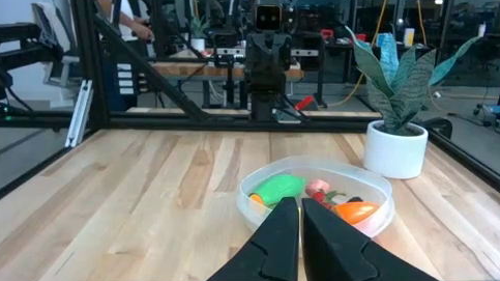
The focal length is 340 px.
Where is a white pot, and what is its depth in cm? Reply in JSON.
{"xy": [394, 153], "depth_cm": 53.8}
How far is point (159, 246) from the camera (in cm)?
37.4
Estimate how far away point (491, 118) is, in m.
3.513
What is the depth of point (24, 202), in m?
0.446
